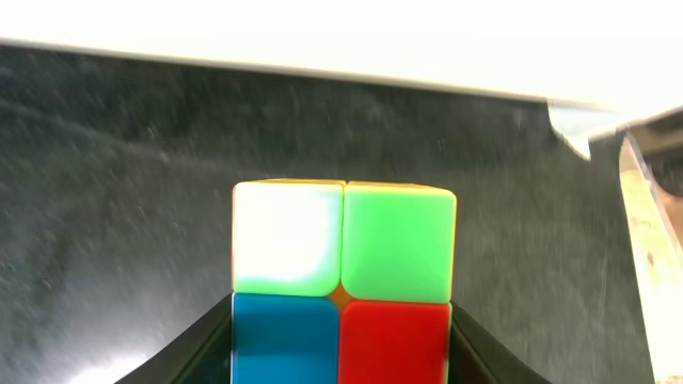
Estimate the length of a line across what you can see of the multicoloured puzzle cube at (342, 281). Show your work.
True size ~ 4.8 cm
Endpoints: (233, 281), (450, 281)
Size in pixels = 450 - 233 = 217 px
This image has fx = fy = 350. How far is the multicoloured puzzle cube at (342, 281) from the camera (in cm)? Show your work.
Depth = focal length * true size / size in pixels = 350 * 4.8 / 217 = 7.7 cm
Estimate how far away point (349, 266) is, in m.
0.077
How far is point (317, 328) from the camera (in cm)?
7.7
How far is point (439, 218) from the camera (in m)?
0.075
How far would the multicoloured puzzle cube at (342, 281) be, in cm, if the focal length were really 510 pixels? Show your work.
Depth = focal length * true size / size in pixels = 510 * 4.8 / 217 = 11.3 cm
